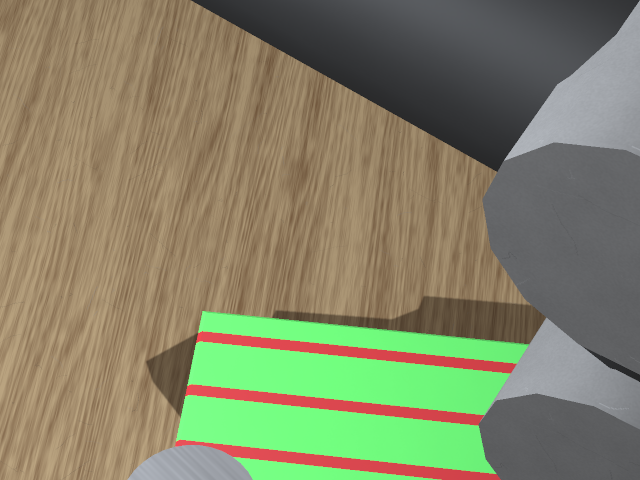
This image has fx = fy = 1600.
Can you tell how far the point at x=514, y=123 is from the camera?

0.41 meters

Distance from camera: which is greater, the point at x=37, y=194 or the point at x=450, y=46?

the point at x=37, y=194

What's the camera depth reading for the point at x=360, y=283?

1.55 meters

Check if the point at x=472, y=209 is closer to camera than the point at x=507, y=369. (Y/N)

N

Under 0.8 meters from the camera, the point at x=284, y=223? (Y/N)

N

